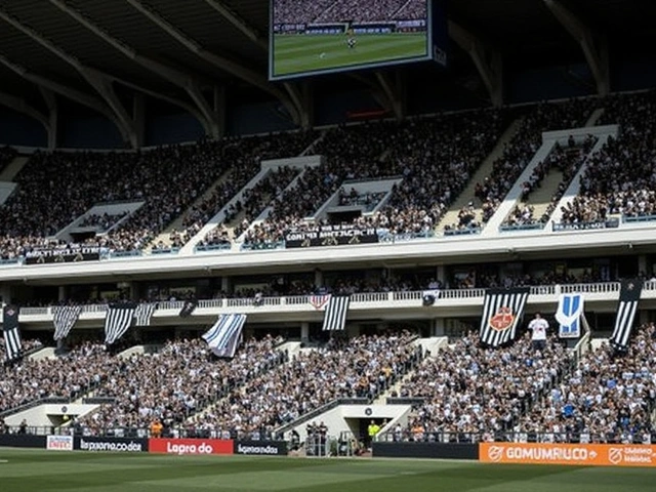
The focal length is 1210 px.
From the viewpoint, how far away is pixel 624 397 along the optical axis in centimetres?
4803

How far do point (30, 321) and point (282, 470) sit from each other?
1544 inches

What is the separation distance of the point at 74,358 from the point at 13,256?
364 inches

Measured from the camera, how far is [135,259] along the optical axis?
235 feet

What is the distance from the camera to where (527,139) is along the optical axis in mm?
70250

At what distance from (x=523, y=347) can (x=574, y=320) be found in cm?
268

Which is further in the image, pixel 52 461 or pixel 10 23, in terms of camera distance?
pixel 10 23

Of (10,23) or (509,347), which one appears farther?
(10,23)

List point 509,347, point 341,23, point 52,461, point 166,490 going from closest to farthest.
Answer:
point 166,490
point 52,461
point 509,347
point 341,23

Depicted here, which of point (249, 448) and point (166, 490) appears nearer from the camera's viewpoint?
point (166, 490)

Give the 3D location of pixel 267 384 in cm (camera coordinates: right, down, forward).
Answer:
(-300, 684, 5966)

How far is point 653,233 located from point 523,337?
7.81 m

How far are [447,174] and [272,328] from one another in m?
13.4

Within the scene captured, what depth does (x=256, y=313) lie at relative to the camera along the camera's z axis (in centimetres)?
6738

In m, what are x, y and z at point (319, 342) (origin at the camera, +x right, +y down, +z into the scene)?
(-0.47, 5.28, 66.06)

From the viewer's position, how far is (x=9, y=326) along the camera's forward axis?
73938 mm

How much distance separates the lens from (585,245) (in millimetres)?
58281

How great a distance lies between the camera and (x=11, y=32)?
79000 mm

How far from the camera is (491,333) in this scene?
57906 mm

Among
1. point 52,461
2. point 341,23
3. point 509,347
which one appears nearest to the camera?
point 52,461

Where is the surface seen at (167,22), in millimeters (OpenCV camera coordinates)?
(-9859, -13765, 74500)

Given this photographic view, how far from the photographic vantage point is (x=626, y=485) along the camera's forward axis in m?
32.8

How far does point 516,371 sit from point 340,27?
82.6 ft
